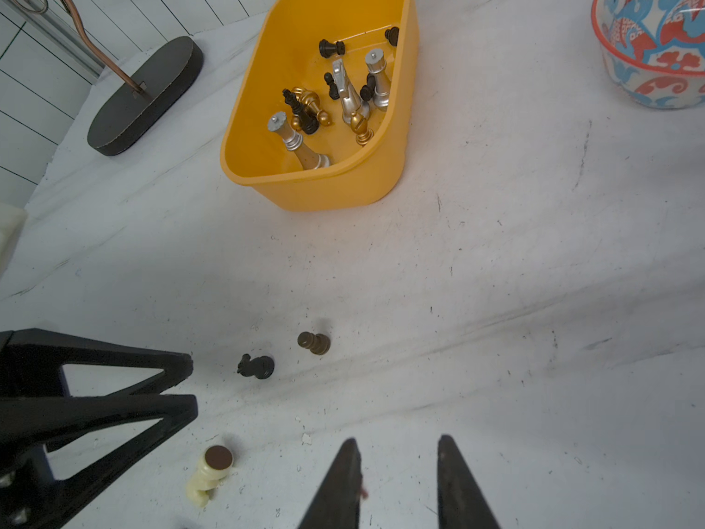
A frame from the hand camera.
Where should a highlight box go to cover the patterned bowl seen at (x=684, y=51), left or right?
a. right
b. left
a
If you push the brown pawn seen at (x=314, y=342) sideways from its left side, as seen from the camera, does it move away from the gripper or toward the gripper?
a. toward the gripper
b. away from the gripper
a
